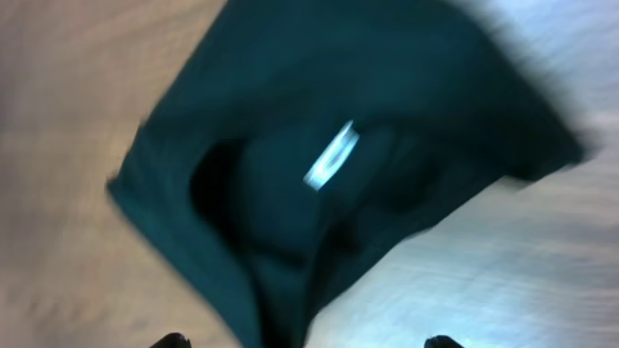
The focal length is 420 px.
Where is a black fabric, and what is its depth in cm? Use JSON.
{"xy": [333, 49], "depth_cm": 22.6}
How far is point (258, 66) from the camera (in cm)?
24.6
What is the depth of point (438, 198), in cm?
22.8
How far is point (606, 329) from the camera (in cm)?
22.2
